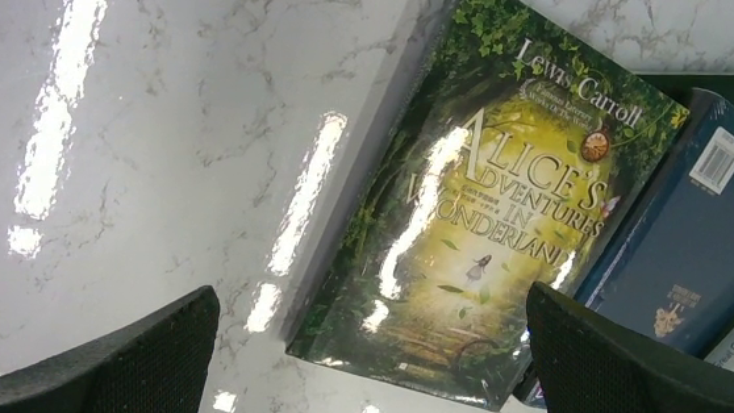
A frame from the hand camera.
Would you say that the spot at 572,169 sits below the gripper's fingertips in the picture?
No.
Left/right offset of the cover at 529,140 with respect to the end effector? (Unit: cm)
8.2 cm right or so.
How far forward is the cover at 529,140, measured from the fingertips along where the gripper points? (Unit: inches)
Close to 5.0 in.
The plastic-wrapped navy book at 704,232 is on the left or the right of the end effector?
Right, as far as I can tell.
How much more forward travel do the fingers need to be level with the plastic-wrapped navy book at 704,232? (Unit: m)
The plastic-wrapped navy book at 704,232 is 0.125 m ahead.
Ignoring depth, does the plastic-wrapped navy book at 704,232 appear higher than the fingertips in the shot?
Yes.
